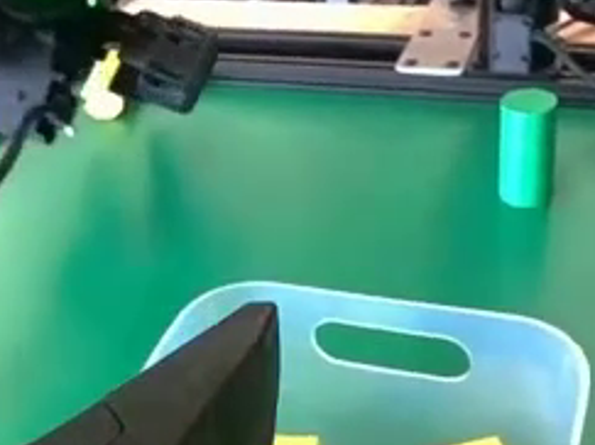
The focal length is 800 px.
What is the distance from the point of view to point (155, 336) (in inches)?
15.48

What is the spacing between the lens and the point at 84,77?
49.1 cm

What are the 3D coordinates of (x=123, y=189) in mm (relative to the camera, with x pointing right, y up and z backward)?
(-107, 21, -512)

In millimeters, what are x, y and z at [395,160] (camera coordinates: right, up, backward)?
(63, 40, -499)

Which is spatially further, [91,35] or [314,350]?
[91,35]

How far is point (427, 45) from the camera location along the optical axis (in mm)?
591

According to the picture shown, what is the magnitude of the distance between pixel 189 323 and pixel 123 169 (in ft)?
0.896

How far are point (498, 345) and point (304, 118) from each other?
328 mm

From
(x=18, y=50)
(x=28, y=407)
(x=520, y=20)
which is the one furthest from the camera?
(x=520, y=20)

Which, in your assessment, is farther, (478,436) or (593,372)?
(593,372)

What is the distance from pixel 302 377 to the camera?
0.300 meters

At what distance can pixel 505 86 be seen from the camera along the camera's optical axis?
534 mm

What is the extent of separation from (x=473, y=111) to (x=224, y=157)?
17.2 centimetres

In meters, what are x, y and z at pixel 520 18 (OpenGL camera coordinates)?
(0.148, 0.136, -0.511)

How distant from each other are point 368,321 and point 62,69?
27.2cm

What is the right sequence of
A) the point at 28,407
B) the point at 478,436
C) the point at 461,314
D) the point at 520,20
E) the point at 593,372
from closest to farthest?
the point at 461,314 → the point at 478,436 → the point at 593,372 → the point at 28,407 → the point at 520,20

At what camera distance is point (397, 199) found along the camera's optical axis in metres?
0.462

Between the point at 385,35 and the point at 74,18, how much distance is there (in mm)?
262

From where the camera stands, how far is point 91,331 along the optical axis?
1.325 feet

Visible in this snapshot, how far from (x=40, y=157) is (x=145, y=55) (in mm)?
120

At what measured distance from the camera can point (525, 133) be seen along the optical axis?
0.417 meters

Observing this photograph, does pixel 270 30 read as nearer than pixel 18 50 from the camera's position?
No

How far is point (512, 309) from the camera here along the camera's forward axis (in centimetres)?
37.4
